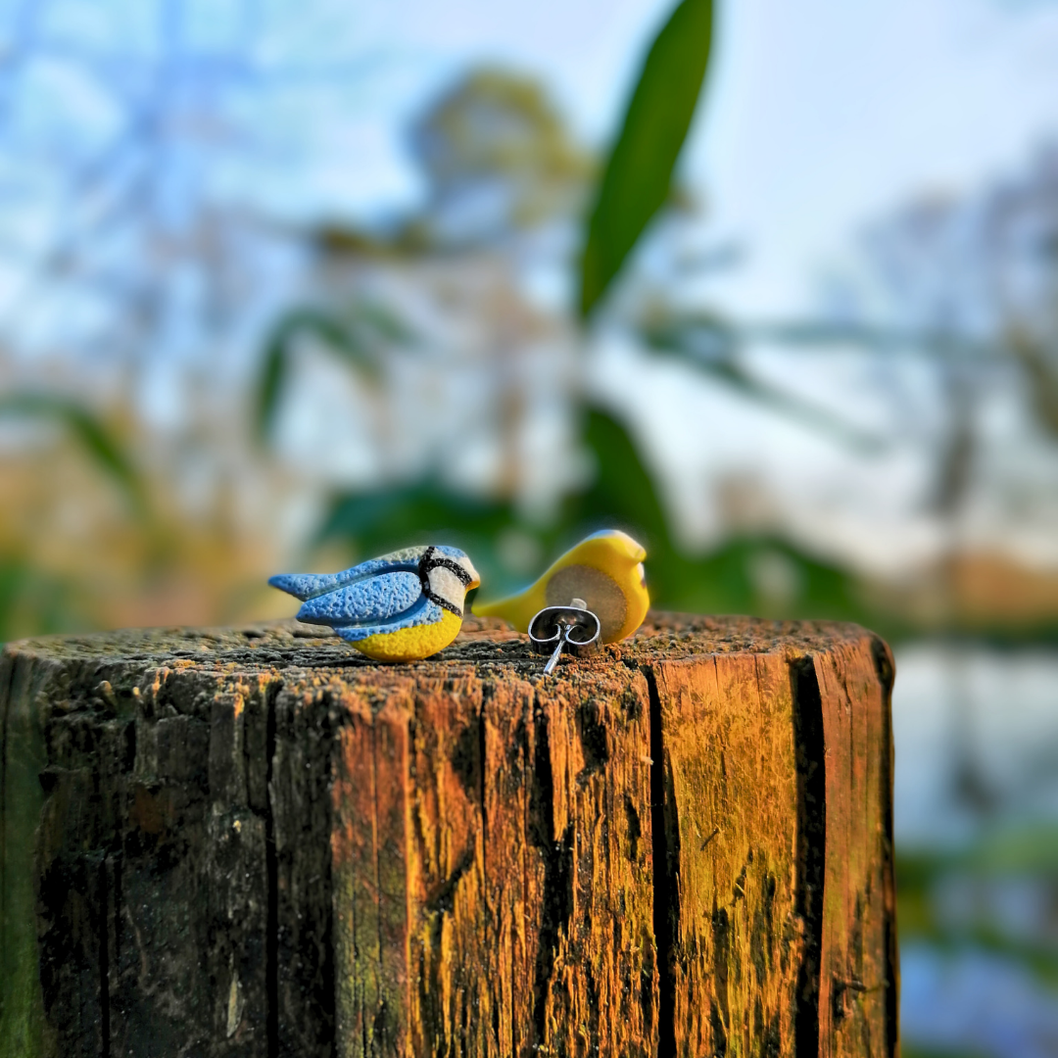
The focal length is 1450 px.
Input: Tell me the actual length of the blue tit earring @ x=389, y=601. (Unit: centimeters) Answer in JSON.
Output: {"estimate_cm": 1.7}
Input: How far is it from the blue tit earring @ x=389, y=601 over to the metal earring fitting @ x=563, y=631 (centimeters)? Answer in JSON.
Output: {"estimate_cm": 1.6}
